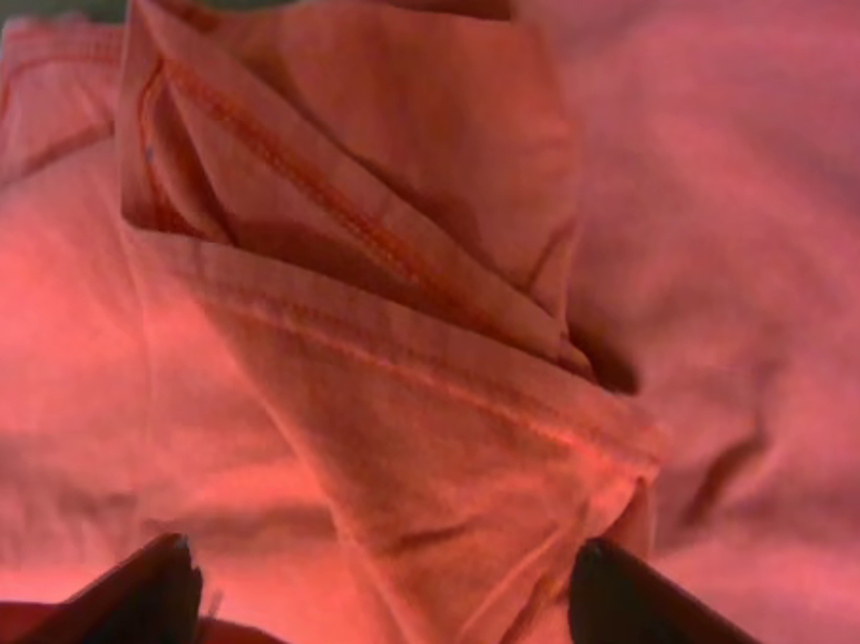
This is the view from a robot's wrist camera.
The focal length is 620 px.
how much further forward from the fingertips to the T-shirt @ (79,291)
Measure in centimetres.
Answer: 10.9 centimetres from the fingertips.
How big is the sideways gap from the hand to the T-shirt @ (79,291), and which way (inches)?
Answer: About 3.7 inches left.
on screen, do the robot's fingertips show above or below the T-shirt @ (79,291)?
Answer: In the camera image, the robot's fingertips are below the T-shirt @ (79,291).
